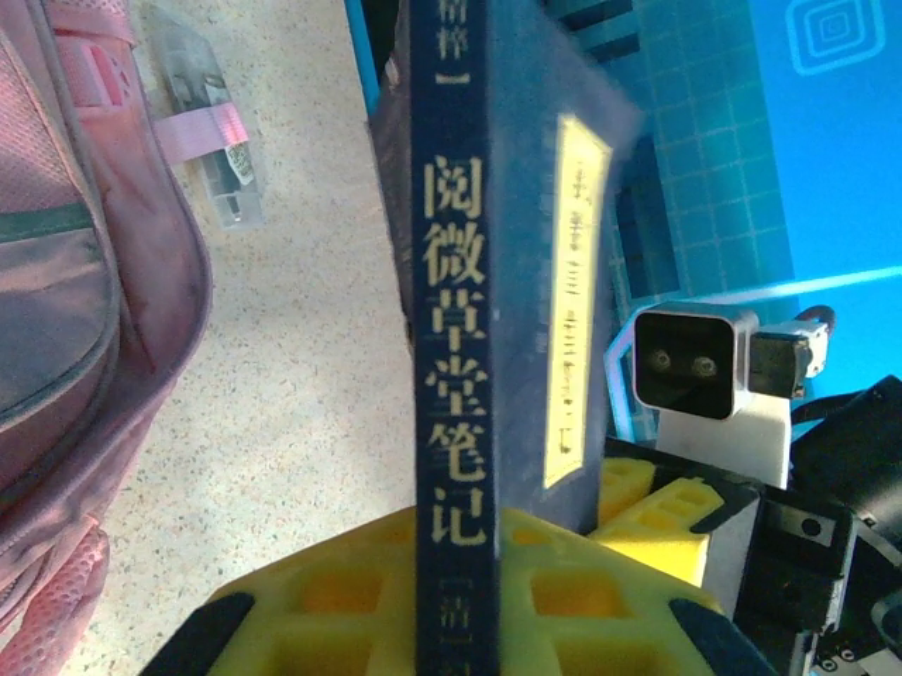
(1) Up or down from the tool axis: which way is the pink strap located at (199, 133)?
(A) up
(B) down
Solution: A
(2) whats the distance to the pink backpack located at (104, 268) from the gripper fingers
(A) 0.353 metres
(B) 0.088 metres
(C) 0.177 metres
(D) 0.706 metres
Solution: C
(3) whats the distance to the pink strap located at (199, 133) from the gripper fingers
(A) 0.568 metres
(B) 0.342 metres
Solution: B
